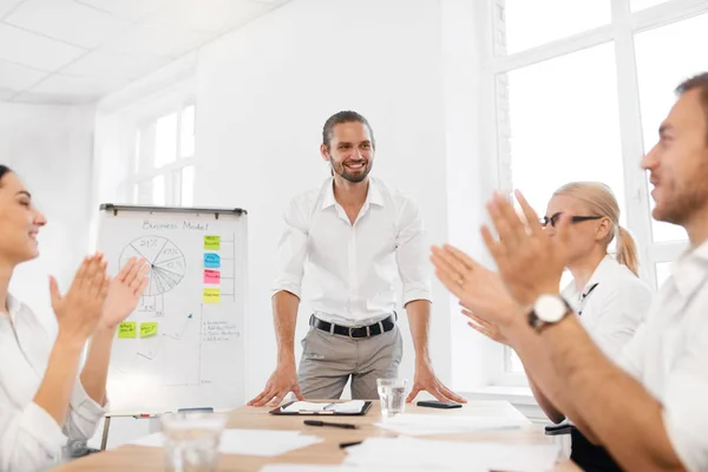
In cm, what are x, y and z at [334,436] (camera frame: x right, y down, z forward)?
(-4, 39, 117)

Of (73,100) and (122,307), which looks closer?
(122,307)

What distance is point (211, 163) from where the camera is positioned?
432cm

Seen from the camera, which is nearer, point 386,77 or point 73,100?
point 386,77

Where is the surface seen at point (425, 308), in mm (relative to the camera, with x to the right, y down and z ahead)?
(280, 284, 2328)

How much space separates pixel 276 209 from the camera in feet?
12.4

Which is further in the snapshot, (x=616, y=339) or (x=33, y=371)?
(x=616, y=339)

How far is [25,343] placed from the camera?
1322mm

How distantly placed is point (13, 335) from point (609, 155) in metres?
2.63

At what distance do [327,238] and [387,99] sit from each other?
1135 millimetres

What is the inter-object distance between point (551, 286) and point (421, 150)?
2278 millimetres

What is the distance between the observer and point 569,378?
0.87 metres

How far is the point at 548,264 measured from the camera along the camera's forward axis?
35.1 inches

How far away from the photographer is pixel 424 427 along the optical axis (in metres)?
1.27

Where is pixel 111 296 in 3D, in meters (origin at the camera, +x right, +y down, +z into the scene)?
(-0.59, 0.15, 1.44)

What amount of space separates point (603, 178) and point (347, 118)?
1.35m

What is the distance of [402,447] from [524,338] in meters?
0.31

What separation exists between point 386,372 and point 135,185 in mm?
4120

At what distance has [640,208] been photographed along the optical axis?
8.96 ft

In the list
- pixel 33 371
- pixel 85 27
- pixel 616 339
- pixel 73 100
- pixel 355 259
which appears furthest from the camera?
pixel 73 100

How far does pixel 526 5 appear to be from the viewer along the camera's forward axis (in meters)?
3.35

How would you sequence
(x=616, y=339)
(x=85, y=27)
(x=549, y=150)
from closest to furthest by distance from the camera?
(x=616, y=339)
(x=549, y=150)
(x=85, y=27)

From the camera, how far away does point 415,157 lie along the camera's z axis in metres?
3.12
